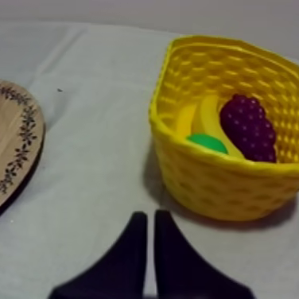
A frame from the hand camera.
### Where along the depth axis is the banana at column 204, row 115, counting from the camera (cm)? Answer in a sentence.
The banana at column 204, row 115 lies at roughly 37.0cm from the camera.

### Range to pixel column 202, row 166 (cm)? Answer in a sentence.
Pixel column 202, row 166 is at a depth of 24.9cm.

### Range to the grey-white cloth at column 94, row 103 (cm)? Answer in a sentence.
The depth at the grey-white cloth at column 94, row 103 is 43.2cm.

